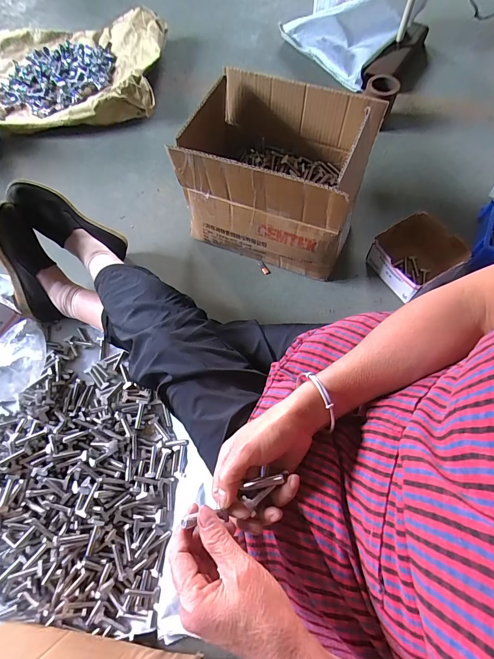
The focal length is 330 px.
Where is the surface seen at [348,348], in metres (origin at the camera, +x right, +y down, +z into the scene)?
(0.122, 0.022, 0.396)

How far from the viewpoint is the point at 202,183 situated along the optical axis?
637 mm

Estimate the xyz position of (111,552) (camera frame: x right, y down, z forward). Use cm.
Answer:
(-23.3, 38.2, 56.5)

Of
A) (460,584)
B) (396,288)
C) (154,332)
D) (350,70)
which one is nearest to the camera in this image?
(460,584)

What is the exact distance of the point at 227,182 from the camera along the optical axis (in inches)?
23.59

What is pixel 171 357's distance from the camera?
0.421m

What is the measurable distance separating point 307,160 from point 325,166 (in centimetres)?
4.5

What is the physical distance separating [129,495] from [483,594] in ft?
1.881

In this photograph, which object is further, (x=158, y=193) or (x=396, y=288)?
(x=158, y=193)

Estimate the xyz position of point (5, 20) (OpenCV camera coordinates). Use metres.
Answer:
(-0.884, -1.133, 1.206)

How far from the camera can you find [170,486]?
0.607m

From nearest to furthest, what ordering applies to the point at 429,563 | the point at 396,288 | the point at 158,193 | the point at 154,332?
the point at 429,563 < the point at 154,332 < the point at 396,288 < the point at 158,193

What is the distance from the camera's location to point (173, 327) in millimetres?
468

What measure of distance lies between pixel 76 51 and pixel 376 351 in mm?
1392

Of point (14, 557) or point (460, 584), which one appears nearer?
point (460, 584)

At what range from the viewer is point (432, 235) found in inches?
29.18

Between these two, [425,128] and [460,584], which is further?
[425,128]

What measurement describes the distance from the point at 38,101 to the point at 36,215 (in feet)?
2.143

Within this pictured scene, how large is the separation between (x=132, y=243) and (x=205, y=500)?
0.621 metres

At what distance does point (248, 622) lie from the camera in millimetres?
228

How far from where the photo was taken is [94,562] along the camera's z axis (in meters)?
0.552

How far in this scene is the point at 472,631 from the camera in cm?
15.5

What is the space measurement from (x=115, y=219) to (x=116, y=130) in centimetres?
33.2
